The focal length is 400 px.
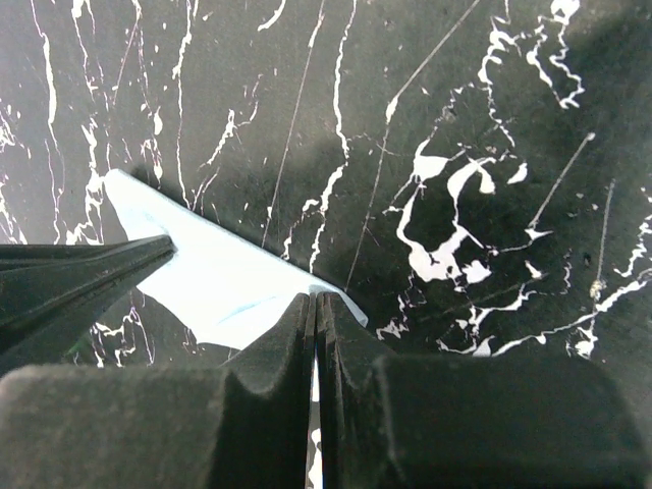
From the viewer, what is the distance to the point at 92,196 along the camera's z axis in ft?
0.764

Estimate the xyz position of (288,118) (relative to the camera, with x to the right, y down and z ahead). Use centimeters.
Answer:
(-1.3, -4.4, 13.7)

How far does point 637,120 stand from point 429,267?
0.207ft

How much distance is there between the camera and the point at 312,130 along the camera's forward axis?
0.133m

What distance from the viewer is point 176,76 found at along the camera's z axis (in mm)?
160

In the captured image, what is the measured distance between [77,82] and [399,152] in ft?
0.585

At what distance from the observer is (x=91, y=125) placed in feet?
0.682

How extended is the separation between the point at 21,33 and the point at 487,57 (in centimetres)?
24.5

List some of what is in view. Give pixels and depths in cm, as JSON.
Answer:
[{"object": "cloth", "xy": [219, 280], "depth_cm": 18.7}]

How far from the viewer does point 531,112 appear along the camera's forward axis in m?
0.096

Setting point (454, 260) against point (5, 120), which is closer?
point (454, 260)

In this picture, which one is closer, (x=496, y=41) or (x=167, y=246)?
(x=496, y=41)

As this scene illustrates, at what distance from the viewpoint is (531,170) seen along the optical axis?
101mm

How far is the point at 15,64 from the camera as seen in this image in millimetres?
231

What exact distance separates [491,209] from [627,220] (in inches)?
1.20

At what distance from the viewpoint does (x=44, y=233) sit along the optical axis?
11.58 inches

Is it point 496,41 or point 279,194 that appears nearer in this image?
point 496,41

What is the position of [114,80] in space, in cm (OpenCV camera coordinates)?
(-9.8, -7.7, 18.4)
